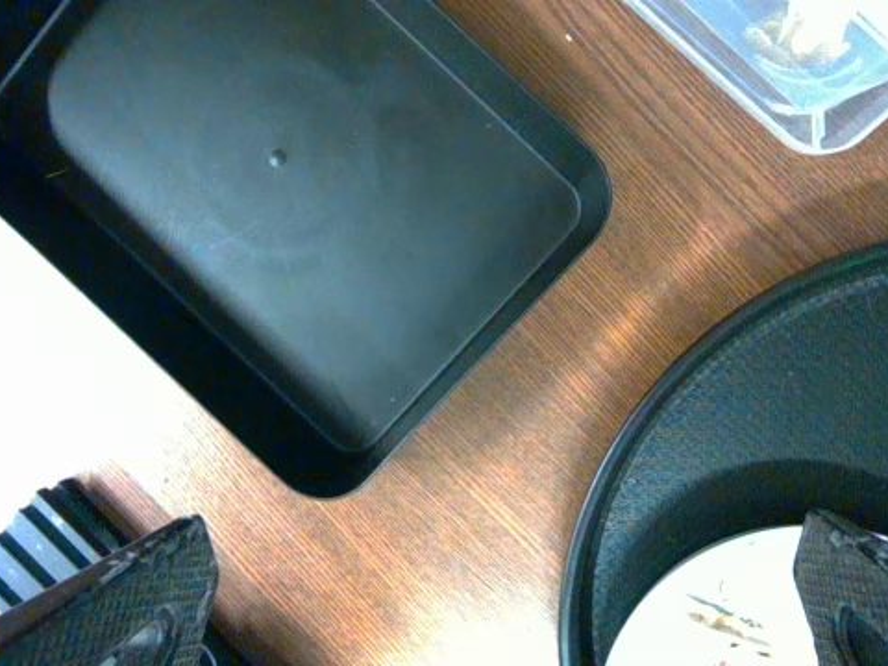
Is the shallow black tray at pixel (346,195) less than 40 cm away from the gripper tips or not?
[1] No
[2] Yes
2
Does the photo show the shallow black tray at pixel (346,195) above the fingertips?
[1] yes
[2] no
1
